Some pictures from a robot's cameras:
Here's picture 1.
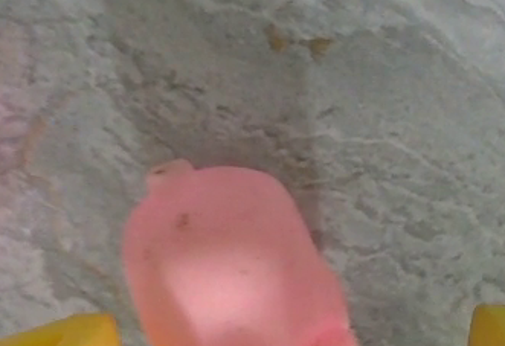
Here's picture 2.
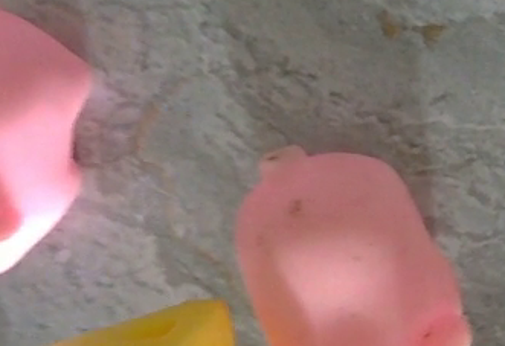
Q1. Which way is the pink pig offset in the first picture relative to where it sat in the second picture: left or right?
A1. left

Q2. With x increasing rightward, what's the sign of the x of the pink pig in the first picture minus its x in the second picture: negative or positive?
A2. negative

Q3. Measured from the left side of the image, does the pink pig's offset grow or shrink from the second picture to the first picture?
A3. shrink

